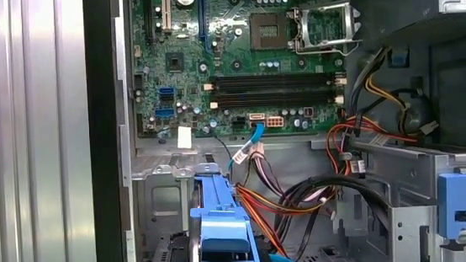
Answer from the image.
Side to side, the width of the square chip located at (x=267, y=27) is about 4.2 cm.
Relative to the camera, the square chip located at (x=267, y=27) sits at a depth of 38.8 cm.
